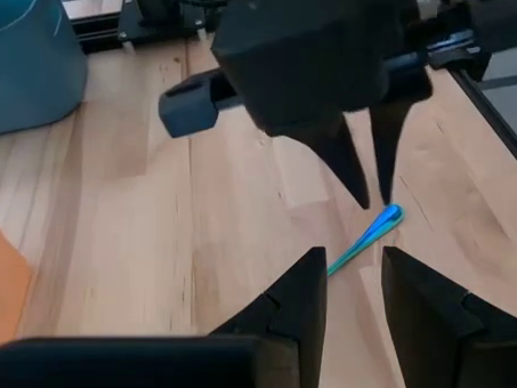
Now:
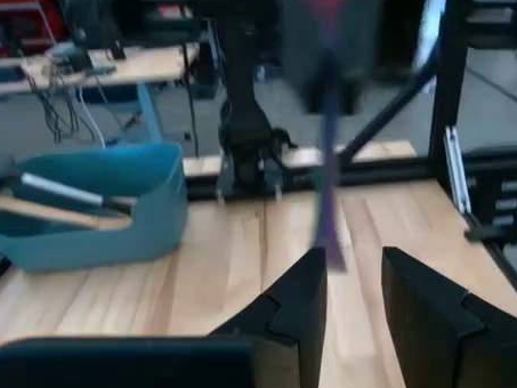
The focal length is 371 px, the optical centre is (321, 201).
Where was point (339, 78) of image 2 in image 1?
moved
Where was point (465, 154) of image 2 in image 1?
out of view
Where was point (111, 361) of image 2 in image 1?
on the gripper
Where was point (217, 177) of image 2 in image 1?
[118, 16]
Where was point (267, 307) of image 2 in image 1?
on the gripper
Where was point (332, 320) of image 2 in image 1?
[277, 170]
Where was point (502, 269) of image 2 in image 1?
[471, 97]
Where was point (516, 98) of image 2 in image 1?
out of view
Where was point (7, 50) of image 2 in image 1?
out of view
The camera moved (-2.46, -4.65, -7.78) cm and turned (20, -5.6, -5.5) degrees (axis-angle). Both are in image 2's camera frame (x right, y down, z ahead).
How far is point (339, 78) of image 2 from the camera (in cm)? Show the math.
Same point in image 1: it moved, so can't triangulate
Estimated depth ≈ 9.0 cm
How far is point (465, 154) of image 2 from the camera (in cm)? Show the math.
Same point in image 1: out of view, so can't triangulate
Estimated depth ≈ 76.8 cm
